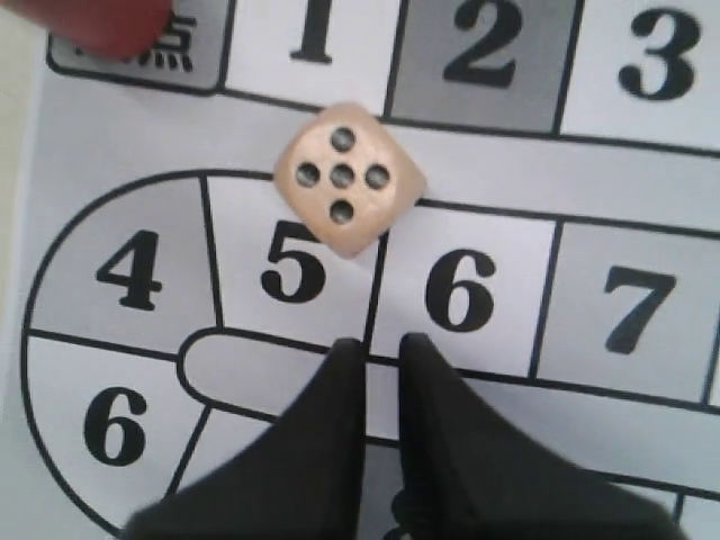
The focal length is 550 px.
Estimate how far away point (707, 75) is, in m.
0.147
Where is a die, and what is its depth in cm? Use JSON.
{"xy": [349, 180], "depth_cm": 12.8}
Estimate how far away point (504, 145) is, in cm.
15.3
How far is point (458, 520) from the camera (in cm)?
5.3
